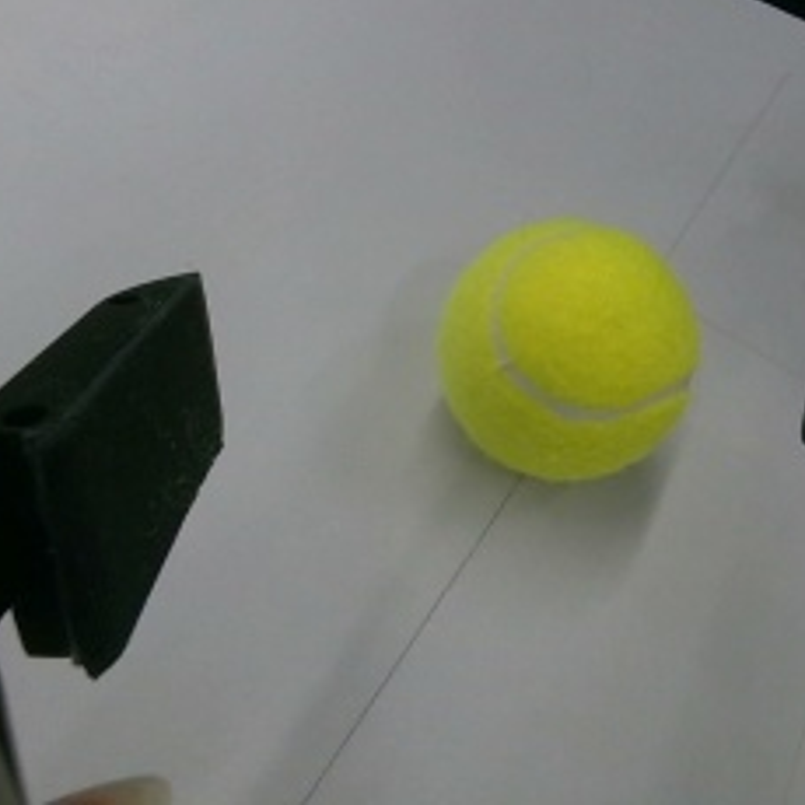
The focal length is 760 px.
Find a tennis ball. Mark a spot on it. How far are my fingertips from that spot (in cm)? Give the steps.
Where the fingertips would meet: pixel (498, 352), depth ≈ 10.8 cm
Tennis ball: pixel (565, 348), depth ≈ 16.8 cm
Ahead = object depth − fingertip depth = 16.8 − 10.8 = 6.0 cm
Right of the fingertips ≈ 1.7 cm
Down from the fingertips ≈ -0.4 cm
Distance = √(ahead² + right² + down²) = √(6.0² + 1.7² + (-0.4)²) = 6.2 cm
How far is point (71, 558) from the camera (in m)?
0.072
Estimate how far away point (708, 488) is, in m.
0.222
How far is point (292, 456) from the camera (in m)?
0.203
